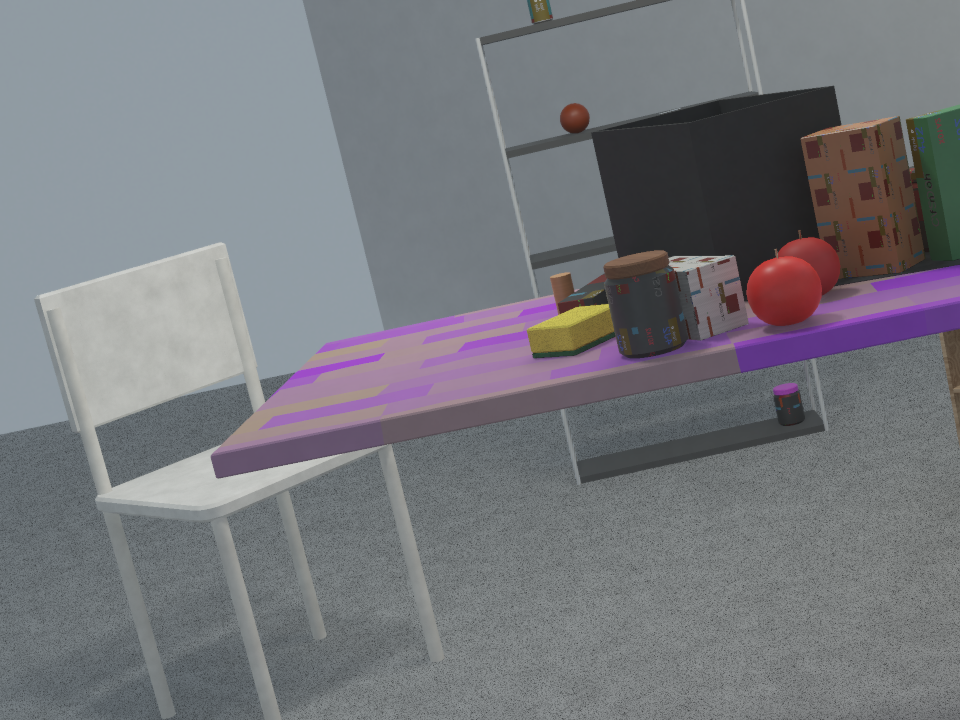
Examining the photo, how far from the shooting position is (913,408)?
12.937ft

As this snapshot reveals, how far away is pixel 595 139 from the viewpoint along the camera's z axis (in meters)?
2.117

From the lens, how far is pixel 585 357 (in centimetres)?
176.1

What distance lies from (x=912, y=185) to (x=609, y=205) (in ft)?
1.387

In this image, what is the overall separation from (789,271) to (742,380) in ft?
10.060

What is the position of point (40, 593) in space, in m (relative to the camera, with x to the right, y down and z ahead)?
(-1.164, 0.619, 4.147)

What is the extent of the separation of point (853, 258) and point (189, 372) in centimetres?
161.1

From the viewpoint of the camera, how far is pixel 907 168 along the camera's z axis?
1836 mm

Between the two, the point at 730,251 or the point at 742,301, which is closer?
the point at 742,301

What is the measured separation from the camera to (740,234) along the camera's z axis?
1878 millimetres

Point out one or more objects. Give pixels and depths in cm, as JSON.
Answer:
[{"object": "jar", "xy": [645, 304], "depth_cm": 166.4}, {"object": "sponge", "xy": [571, 332], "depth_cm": 178.0}]

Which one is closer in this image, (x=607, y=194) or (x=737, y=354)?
(x=737, y=354)

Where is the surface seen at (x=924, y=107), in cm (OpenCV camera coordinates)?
(140.7, -79.9, 495.7)

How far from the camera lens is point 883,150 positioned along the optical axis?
5.887 feet

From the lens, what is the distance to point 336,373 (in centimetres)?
204.1

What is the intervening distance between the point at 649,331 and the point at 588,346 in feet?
0.472

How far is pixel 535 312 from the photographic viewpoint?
7.061ft

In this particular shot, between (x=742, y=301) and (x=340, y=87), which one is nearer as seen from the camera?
(x=742, y=301)
